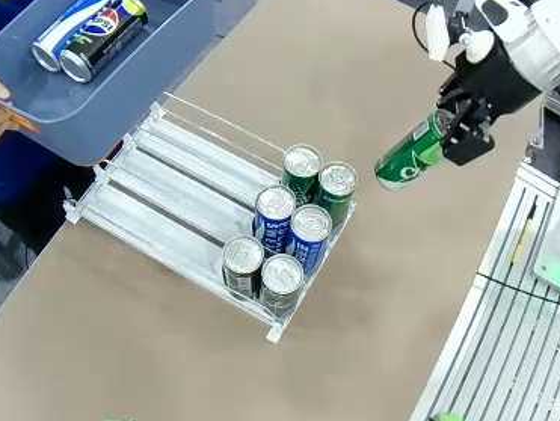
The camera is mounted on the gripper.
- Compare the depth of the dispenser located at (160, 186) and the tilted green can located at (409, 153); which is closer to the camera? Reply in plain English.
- Comparing the dispenser located at (160, 186) and the tilted green can located at (409, 153), the smaller distance from the camera belongs to the tilted green can.
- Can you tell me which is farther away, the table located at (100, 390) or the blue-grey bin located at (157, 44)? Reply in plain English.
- Out of the table located at (100, 390) and the blue-grey bin located at (157, 44), the one further from the camera is the table.
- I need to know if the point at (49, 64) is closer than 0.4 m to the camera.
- nope
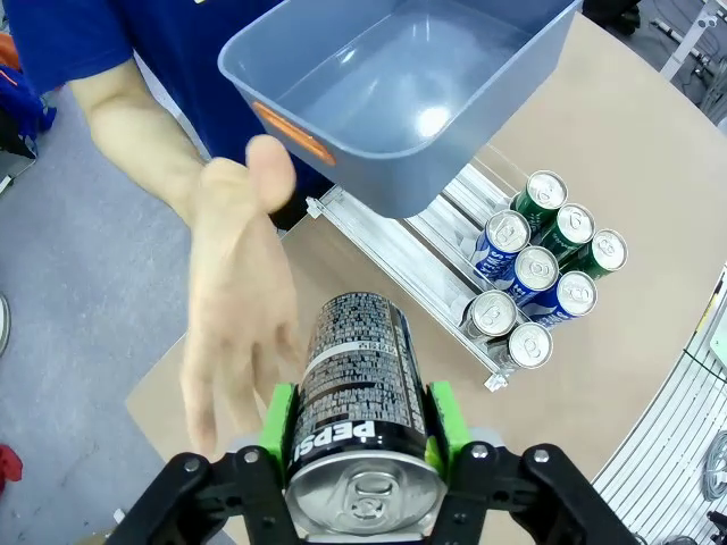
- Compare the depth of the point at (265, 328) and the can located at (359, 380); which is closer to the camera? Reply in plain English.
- Comparing the point at (265, 328) and the can located at (359, 380), the smaller distance from the camera belongs to the can located at (359, 380).
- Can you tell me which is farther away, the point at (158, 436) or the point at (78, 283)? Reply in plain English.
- Out of the point at (158, 436) and the point at (78, 283), the one further from the camera is the point at (78, 283).
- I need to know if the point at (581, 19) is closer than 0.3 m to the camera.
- nope
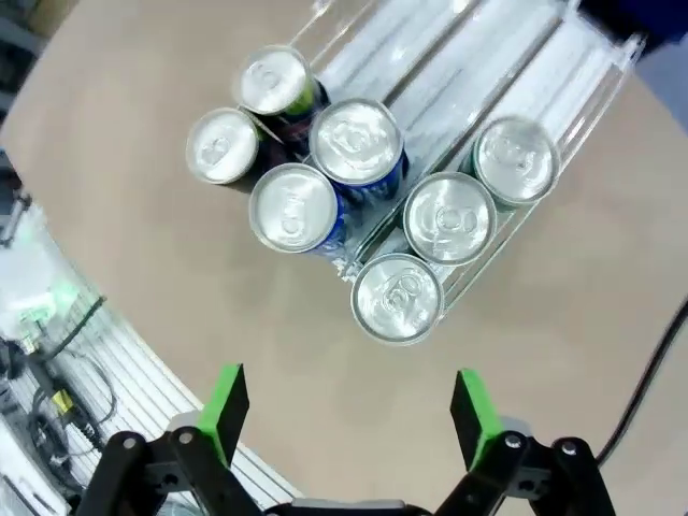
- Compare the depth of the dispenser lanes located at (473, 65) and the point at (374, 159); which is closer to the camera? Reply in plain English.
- Comparing the dispenser lanes located at (473, 65) and the point at (374, 159), the smaller distance from the camera belongs to the point at (374, 159).
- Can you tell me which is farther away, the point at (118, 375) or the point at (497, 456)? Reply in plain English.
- Out of the point at (118, 375) and the point at (497, 456), the one further from the camera is the point at (118, 375).
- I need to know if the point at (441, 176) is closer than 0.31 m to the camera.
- yep
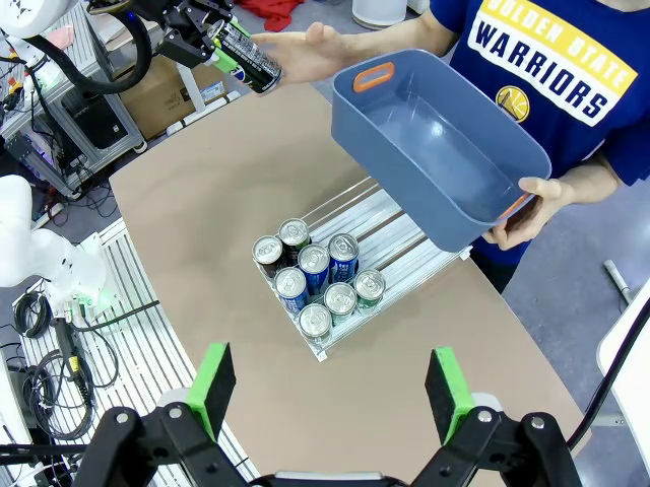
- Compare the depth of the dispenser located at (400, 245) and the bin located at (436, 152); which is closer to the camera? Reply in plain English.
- Comparing the dispenser located at (400, 245) and the bin located at (436, 152), the smaller distance from the camera belongs to the bin.
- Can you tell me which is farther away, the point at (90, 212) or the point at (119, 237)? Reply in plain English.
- Out of the point at (90, 212) and the point at (119, 237), the one further from the camera is the point at (90, 212).
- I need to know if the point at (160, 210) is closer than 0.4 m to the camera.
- nope
